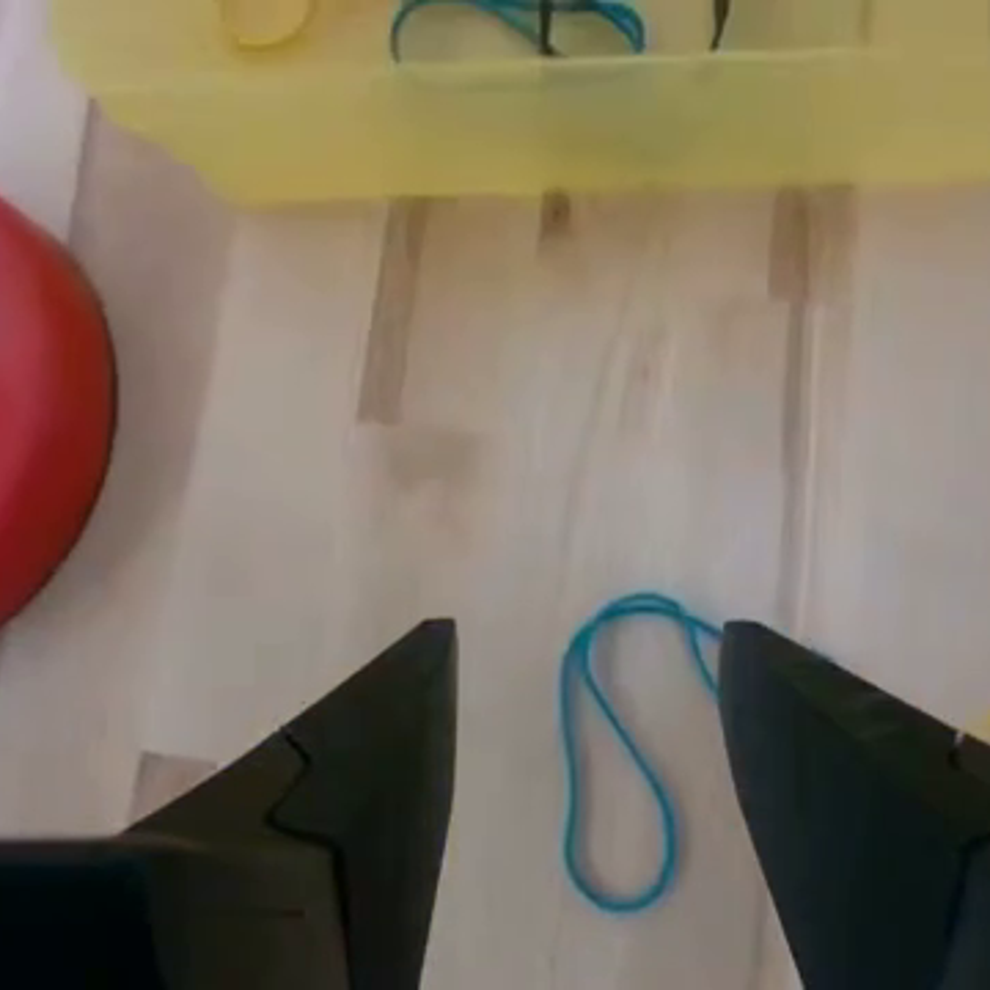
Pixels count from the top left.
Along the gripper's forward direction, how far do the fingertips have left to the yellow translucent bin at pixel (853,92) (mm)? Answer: Along where the gripper points, the separation between its tips and the yellow translucent bin at pixel (853,92) is 121 mm.
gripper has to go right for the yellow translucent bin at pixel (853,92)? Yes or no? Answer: yes
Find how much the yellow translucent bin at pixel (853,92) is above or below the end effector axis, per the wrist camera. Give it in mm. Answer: Looking through the wrist camera, the vertical separation between the gripper's forward line and the yellow translucent bin at pixel (853,92) is 74 mm up.
